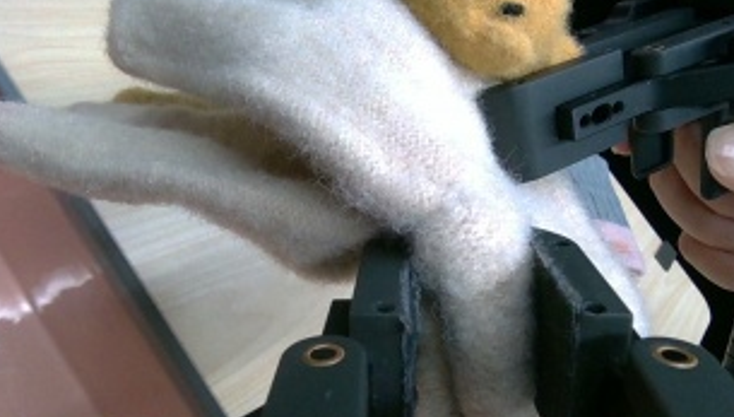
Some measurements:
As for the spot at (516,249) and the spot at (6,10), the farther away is the spot at (6,10).
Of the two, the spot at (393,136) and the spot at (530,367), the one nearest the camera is the spot at (530,367).
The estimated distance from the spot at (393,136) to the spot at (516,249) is 37 millimeters.
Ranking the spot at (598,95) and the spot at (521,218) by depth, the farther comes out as the spot at (598,95).
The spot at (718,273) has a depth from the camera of 175 millimeters.
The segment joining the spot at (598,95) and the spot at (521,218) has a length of 45 millimeters.
